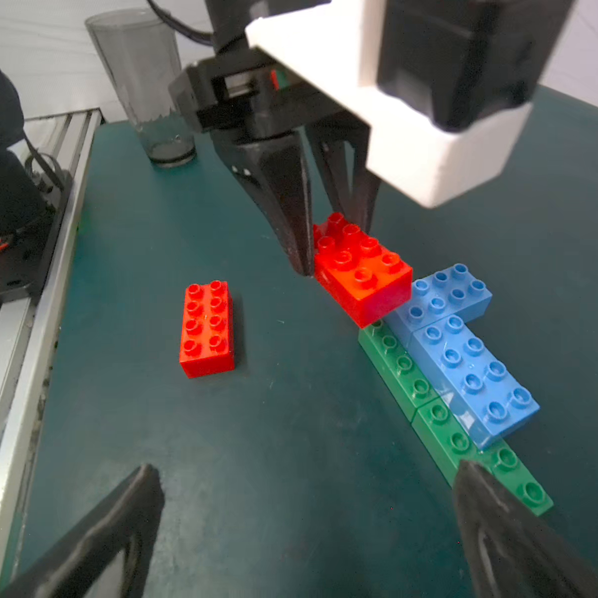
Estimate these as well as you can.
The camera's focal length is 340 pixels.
the green building block at (447, 441) horizontal offset from tool tip (mm; count right as positive): 84
the blue brick at (490, 403) horizontal offset from tool tip (mm; use signs: + is right): 101
